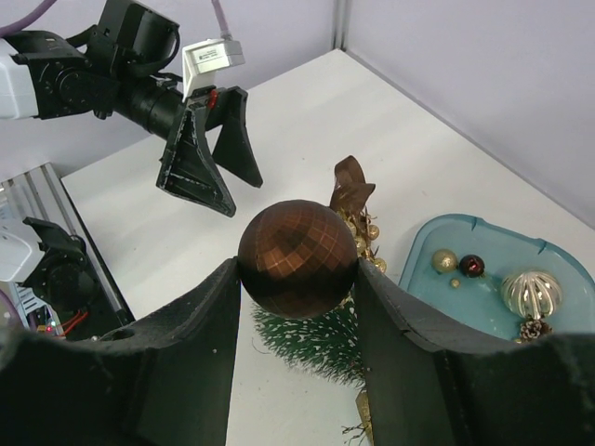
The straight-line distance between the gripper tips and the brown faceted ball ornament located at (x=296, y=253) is 1.9 centimetres.
